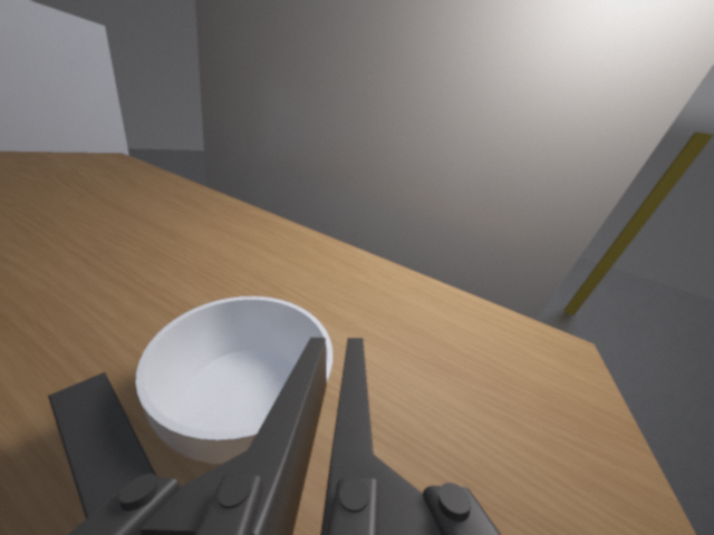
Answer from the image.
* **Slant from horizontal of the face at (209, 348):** 66 deg
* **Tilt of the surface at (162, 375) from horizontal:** 78 deg
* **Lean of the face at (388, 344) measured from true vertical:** 90 deg
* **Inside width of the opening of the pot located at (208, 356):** 3.7 in
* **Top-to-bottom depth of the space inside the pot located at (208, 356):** 1.6 in
